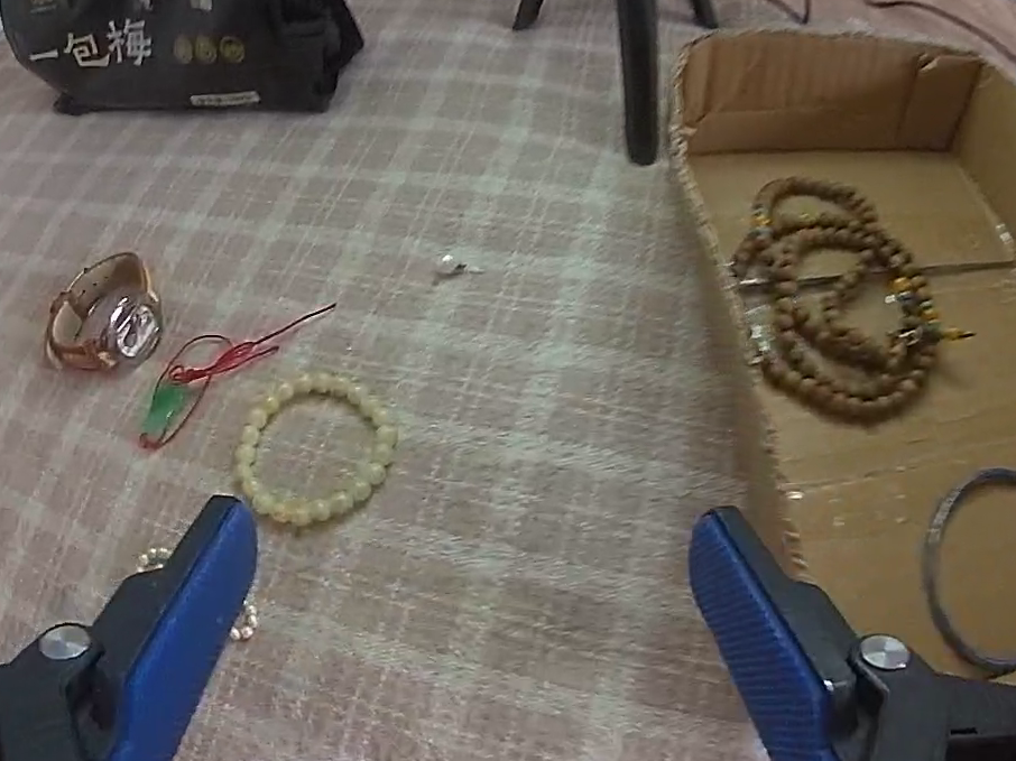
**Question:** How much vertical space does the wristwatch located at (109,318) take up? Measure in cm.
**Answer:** roughly 2.0 centimeters

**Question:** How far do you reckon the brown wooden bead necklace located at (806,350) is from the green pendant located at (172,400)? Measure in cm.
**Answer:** roughly 24.7 centimeters

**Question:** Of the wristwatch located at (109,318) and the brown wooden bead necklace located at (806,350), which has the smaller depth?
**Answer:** the brown wooden bead necklace

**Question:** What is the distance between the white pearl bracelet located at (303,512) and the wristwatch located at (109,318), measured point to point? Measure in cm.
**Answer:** roughly 12.4 centimeters

